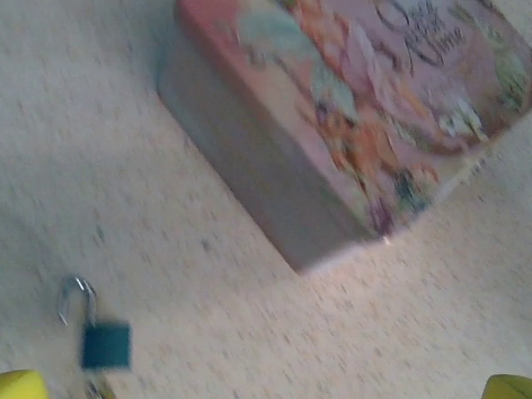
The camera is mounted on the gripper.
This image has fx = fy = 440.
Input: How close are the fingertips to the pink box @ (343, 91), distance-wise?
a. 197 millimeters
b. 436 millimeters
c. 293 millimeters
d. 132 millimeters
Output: a.
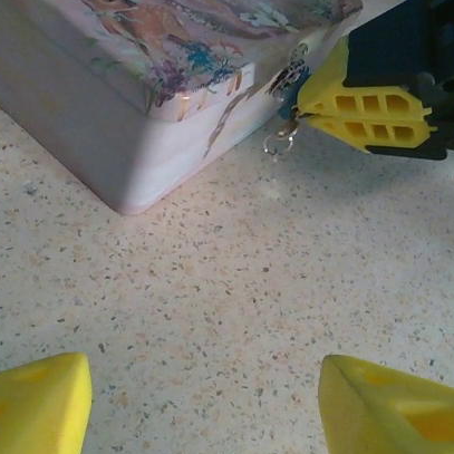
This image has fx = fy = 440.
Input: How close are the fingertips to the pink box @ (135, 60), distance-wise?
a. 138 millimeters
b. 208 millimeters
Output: a.
